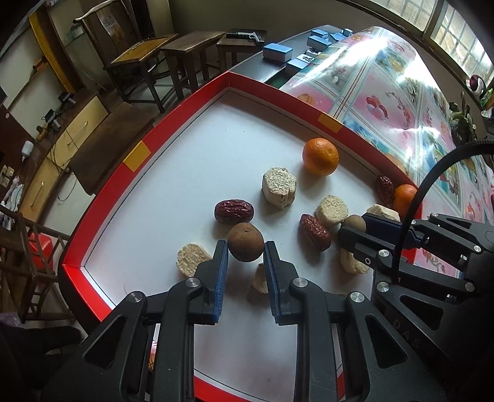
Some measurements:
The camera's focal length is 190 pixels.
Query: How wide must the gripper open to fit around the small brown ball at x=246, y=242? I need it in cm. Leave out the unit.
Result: 2.5
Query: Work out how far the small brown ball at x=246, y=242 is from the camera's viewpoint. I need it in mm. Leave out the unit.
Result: 114
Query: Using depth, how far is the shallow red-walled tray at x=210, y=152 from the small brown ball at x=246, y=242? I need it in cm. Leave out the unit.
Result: 9.4
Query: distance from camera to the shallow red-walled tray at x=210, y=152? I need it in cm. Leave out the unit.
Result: 16.9
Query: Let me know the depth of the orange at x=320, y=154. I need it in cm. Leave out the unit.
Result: 14.2
